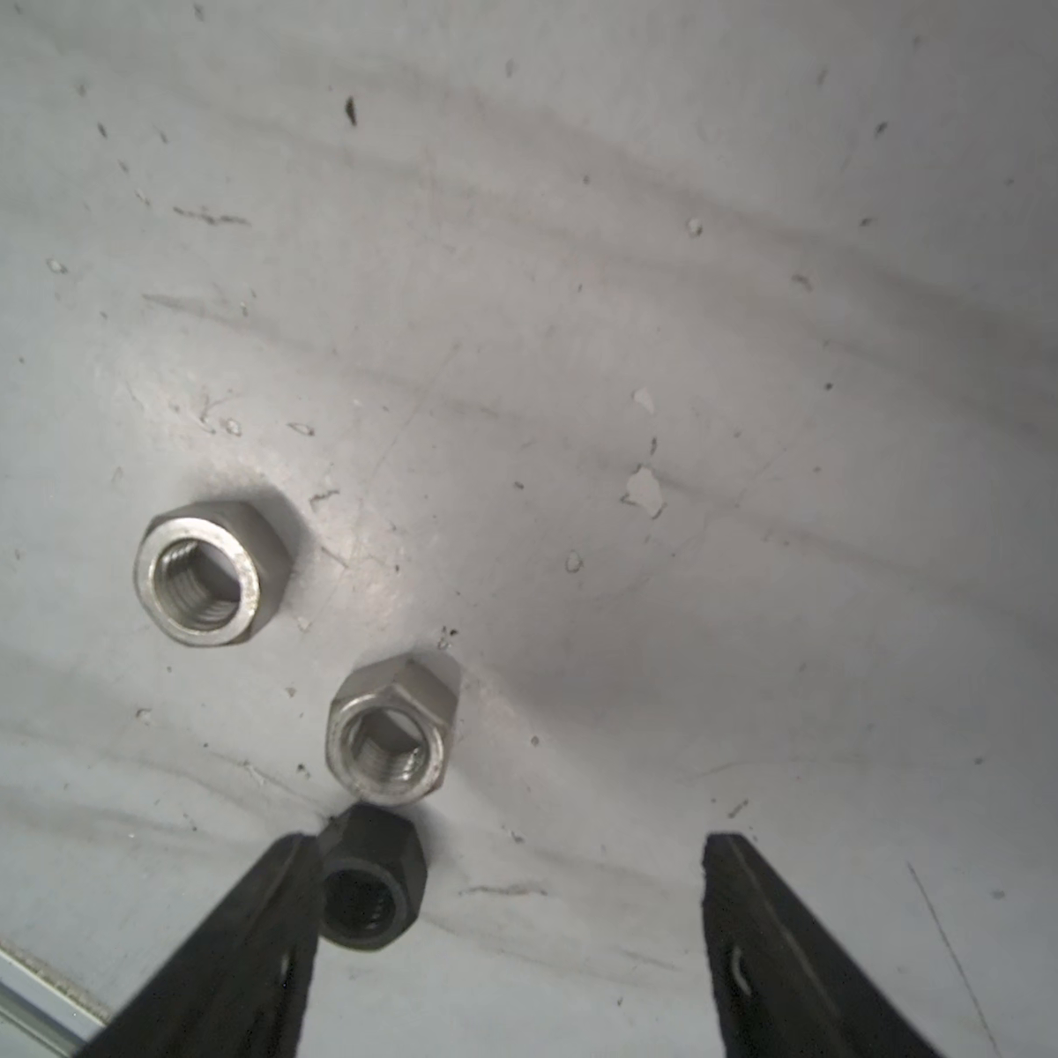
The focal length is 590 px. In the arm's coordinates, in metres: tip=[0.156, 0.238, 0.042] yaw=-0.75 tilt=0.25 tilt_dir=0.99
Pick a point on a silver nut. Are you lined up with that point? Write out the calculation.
Silver nut: pixel (391, 729)
Going straight down, the gripper lands at: (521, 762)
Gap right in the image ~ -0.026 m
Gap up in the image ~ 0.007 m
Image right, in the arm's axes = (cos(yaw), sin(yaw)) = (cos(-0.75), sin(-0.75)) = (0.732, -0.682)
Image up, in the arm's axes = (-sin(yaw), cos(yaw)) = (0.682, 0.732)
Move = gap right * image right + gap up * image up = -0.026 * (0.732, -0.682) + 0.007 * (0.682, 0.732) = (-0.014, 0.023) m
Goal = tip + move = (0.156, 0.238) + (-0.014, 0.023) = (0.142, 0.261) m
Distance to move = sqrt((-0.014)**2 + 0.023**2) = 0.027 m
Lined up (within 0.02 m)? 0.027 >= 0.02, so no
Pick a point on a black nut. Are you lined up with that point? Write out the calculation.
Black nut: pixel (369, 887)
Going straight down, the gripper lands at: (521, 762)
Gap right in the image ~ -0.031 m
Gap up in the image ~ -0.024 m
Image right, in the arm's axes = (cos(yaw), sin(yaw)) = (cos(-0.75), sin(-0.75)) = (0.732, -0.682)
Image up, in the arm's axes = (-sin(yaw), cos(yaw)) = (0.682, 0.732)
Move = gap right * image right + gap up * image up = -0.031 * (0.732, -0.682) + (-0.024) * (0.682, 0.732) = (-0.039, 0.004) m
Goal = tip + move = (0.156, 0.238) + (-0.039, 0.004) = (0.117, 0.242) m
Distance to move = sqrt((-0.039)**2 + 0.004**2) = 0.039 m
Lined up (within 0.02 m)? 0.039 >= 0.02, so no
